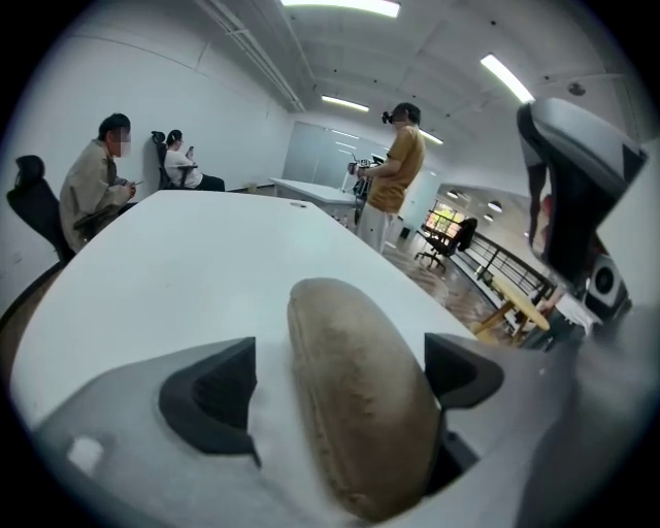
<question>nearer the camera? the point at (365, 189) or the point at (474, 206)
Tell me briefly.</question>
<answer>The point at (365, 189) is nearer the lens.</answer>
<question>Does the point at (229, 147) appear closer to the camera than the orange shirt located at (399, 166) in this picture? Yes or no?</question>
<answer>No.</answer>
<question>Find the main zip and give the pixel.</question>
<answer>I can't spot any main zip.</answer>
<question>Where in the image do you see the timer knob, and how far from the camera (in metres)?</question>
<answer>No timer knob in view, so I can't say.</answer>
